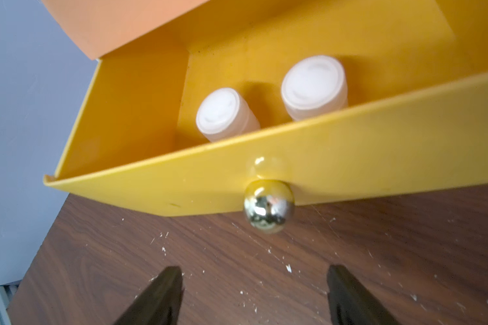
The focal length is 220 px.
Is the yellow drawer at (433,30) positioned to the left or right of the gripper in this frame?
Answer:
Right
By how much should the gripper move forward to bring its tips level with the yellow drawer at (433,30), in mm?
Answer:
79 mm
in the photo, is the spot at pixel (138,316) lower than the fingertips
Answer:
Yes
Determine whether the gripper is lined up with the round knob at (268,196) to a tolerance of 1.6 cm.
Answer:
No
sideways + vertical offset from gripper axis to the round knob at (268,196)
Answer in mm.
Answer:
Right 10 mm; up 34 mm
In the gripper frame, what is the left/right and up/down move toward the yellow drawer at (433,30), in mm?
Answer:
Right 107 mm; up 92 mm
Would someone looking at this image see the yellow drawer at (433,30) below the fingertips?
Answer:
No
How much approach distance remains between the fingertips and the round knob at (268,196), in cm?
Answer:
1.0 cm
